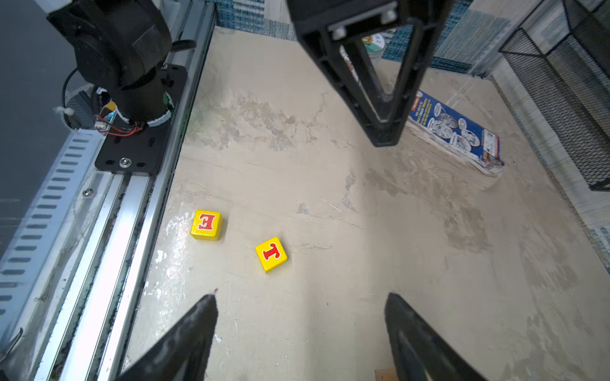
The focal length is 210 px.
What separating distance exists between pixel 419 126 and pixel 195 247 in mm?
392

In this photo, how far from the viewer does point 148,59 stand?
0.232 m

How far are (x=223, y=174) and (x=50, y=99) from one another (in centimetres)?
25.7

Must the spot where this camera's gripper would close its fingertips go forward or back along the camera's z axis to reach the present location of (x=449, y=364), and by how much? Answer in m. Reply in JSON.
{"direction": "back", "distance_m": 0.034}

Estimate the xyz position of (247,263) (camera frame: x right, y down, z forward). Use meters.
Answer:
(-0.065, 0.086, 0.260)

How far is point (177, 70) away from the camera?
0.359m

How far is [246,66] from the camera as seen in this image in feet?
1.344

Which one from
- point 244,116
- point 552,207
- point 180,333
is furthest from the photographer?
point 552,207

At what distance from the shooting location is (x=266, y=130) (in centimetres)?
35.3

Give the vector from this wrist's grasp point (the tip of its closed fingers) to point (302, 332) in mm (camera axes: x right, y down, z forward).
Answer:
(2, 101, 145)

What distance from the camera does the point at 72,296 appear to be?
0.215 m

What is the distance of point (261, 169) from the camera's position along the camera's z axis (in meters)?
0.320

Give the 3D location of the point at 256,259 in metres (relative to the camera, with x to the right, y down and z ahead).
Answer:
(-0.056, 0.083, 0.264)

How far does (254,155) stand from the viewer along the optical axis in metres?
0.327

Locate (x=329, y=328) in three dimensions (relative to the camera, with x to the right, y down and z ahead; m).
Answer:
(0.032, 0.151, 0.246)

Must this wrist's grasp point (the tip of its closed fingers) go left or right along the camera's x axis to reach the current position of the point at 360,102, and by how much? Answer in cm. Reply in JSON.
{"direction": "right", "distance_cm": 3.4}

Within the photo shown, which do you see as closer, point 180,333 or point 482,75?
point 180,333

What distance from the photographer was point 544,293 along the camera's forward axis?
12.62 inches

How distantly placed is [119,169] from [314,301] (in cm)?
28.6

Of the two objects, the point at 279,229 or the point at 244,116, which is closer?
the point at 279,229

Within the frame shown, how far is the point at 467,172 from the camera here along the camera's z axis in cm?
37.7

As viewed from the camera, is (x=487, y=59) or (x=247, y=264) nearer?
(x=247, y=264)

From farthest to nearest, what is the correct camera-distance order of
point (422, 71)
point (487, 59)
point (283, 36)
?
point (487, 59) → point (283, 36) → point (422, 71)

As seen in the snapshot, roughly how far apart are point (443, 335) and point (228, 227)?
0.297 meters

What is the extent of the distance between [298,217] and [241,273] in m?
0.097

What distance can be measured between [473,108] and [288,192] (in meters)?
0.494

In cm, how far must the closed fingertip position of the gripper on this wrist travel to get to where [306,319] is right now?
17.7
